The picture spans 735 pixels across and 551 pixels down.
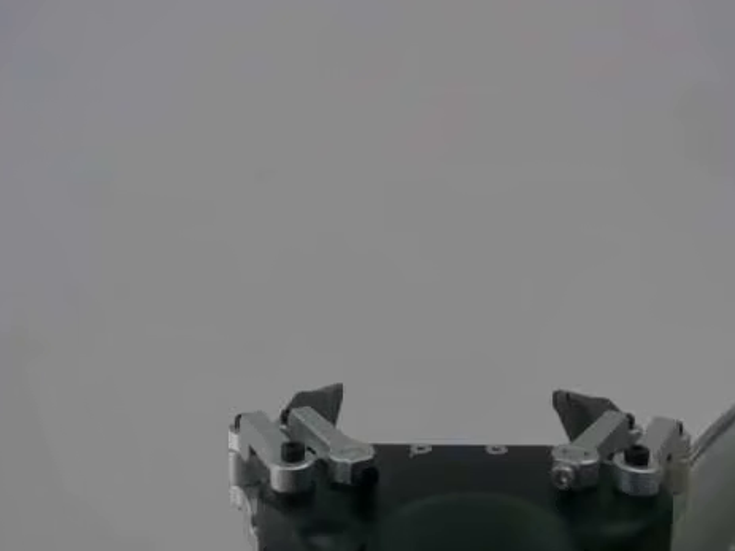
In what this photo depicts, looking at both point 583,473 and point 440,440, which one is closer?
point 583,473

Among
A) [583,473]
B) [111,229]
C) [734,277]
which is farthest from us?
[111,229]

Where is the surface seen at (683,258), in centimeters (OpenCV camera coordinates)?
(34.2, -1.9, 53.2)

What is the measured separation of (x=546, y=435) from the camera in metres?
0.535

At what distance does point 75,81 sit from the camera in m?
0.642

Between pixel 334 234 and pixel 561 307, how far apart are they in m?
0.259

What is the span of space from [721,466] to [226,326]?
0.472 m

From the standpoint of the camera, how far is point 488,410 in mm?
544

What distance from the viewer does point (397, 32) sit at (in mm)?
592

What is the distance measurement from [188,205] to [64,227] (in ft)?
0.477

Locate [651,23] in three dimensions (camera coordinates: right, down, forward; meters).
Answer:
(0.320, -0.284, 0.553)

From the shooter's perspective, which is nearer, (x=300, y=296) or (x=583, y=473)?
(x=583, y=473)

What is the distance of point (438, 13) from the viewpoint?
587 millimetres

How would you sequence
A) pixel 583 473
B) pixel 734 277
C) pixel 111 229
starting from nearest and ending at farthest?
pixel 583 473
pixel 734 277
pixel 111 229

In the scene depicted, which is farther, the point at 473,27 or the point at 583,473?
the point at 473,27

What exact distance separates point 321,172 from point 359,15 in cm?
19.0

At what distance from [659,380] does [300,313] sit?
1.286 ft

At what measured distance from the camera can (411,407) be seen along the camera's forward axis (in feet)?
1.815

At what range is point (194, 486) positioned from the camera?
0.574m

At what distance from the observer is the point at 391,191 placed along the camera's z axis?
0.576 metres

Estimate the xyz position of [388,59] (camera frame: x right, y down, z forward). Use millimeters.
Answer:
(24, -245, 591)

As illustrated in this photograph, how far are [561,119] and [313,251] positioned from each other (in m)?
0.309

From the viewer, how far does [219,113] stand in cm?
61.3
